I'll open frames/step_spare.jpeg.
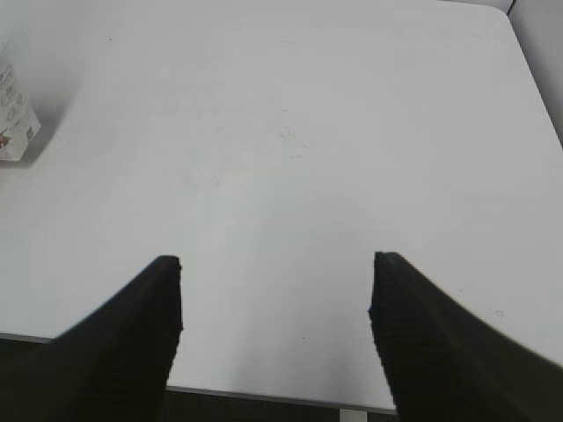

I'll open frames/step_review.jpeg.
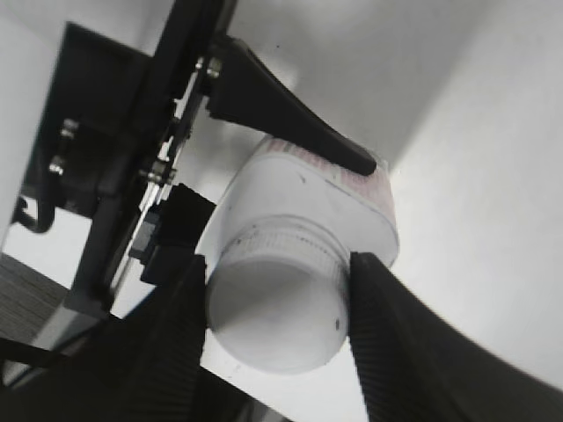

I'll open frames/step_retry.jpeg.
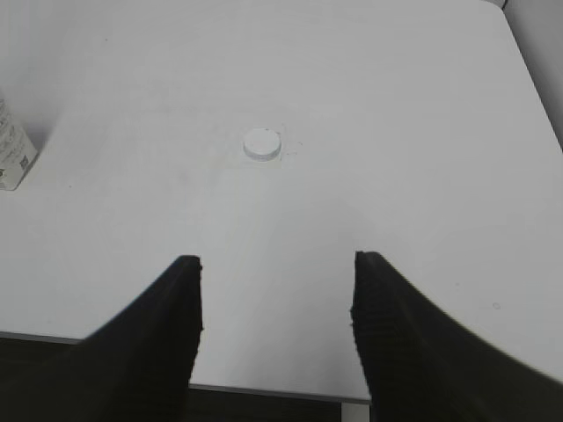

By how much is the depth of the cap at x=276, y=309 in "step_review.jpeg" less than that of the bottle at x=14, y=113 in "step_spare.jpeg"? 27.8cm
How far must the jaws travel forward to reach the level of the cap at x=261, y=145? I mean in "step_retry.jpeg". Approximately 32.9cm
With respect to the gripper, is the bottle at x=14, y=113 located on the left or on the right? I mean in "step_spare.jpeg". Left
